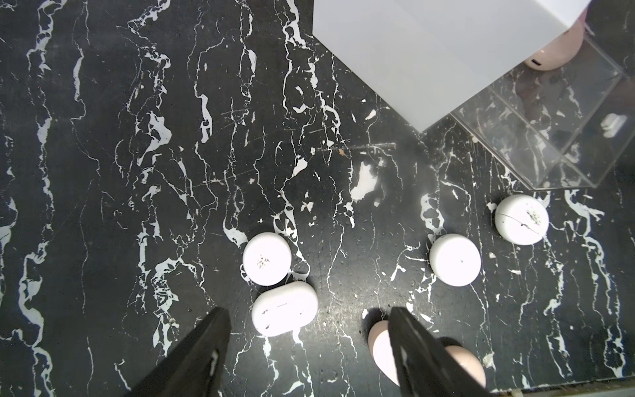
Work out how far point 498,97 is from the camera's viewpoint. (Unit: m) 0.261 meters
For this image, determine the depth of point 351,336. (Unit: m) 0.238 meters
So is point 311,124 further from the camera than 0.51 meters, would you say? no
Who is nearer to the camera, point 191,338 or point 123,66? point 191,338
